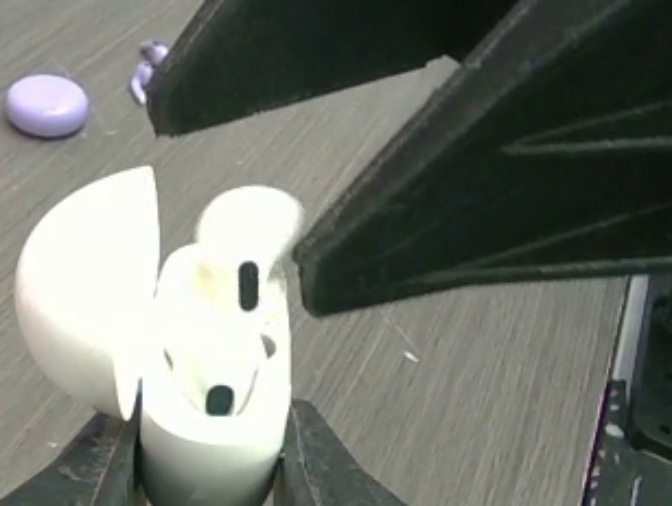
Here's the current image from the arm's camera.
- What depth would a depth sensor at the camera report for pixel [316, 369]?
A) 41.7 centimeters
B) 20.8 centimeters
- A
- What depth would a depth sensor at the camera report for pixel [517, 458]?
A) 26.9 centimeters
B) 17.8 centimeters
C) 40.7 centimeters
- C
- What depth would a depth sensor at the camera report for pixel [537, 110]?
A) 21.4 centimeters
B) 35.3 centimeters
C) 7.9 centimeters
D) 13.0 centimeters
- D
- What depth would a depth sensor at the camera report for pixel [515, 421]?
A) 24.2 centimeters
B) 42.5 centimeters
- B
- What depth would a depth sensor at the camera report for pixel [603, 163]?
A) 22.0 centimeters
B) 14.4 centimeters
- B
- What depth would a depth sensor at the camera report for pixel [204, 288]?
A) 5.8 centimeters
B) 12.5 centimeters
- B
